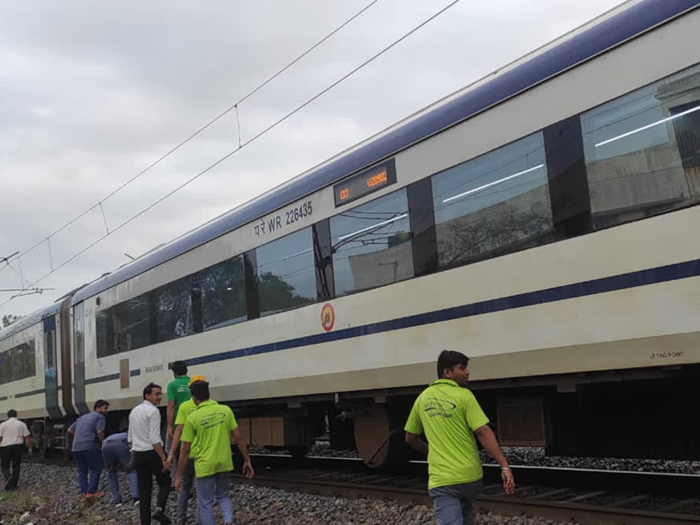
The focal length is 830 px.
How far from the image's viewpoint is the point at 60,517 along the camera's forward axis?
1043 cm

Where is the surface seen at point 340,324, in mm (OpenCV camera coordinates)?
(-103, 666, 8886)

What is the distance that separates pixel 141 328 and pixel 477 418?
1011 cm

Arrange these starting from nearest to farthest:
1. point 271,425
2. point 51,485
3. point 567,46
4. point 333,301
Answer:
point 567,46 < point 333,301 < point 271,425 < point 51,485

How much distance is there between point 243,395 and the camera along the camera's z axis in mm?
10852

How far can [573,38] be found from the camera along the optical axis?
254 inches

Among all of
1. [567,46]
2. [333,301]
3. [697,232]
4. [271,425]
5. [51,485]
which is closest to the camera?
[697,232]

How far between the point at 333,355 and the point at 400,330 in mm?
1263

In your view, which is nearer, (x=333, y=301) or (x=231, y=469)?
(x=231, y=469)

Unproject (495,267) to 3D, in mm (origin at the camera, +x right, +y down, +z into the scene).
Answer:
(1224, 46, 6910)

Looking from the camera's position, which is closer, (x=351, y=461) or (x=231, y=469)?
(x=231, y=469)

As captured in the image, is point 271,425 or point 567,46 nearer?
point 567,46

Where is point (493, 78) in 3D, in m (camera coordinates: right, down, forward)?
(1.26, -1.61, 7.23)

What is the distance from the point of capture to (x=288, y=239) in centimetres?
1010

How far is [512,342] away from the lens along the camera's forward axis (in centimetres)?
666

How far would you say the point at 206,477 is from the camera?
718 centimetres

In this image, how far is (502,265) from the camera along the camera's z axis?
6.84 metres

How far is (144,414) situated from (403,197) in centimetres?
353

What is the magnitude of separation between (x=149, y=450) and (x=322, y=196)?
3.33m

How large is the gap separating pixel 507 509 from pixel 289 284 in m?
4.13

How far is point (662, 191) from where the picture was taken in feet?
18.4

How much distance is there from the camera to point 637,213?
574cm

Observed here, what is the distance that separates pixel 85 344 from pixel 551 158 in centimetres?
1237
